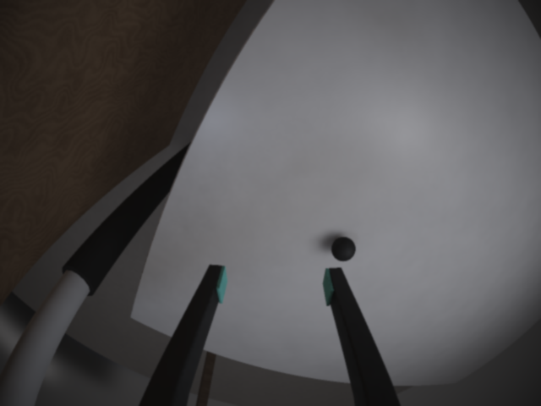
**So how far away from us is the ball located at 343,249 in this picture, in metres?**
The camera is 0.292 metres from the ball located at 343,249.

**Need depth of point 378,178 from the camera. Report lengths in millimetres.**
Looks like 275 millimetres.

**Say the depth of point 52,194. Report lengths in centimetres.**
About 38.7 centimetres from the camera.

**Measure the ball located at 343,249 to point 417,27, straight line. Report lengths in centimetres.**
Looks like 28.0 centimetres.

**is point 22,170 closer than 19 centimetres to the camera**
No.

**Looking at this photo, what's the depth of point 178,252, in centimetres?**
It's 34.3 centimetres away.

